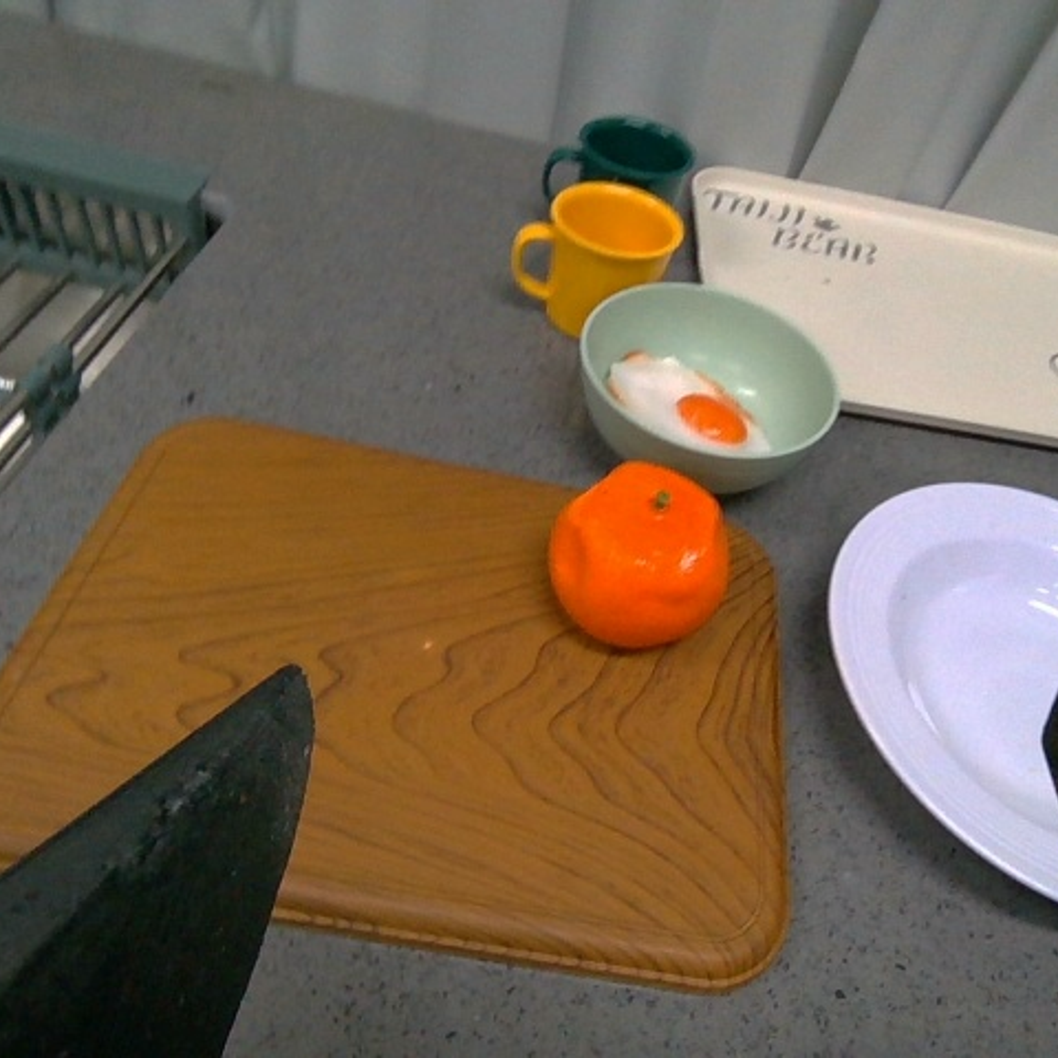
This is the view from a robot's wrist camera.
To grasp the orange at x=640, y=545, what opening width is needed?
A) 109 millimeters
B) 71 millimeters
B
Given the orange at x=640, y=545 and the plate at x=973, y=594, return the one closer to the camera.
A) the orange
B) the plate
A
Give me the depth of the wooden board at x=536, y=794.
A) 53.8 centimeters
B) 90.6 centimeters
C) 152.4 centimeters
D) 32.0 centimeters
D
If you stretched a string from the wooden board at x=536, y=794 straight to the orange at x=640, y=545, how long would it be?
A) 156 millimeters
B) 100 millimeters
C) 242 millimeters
B
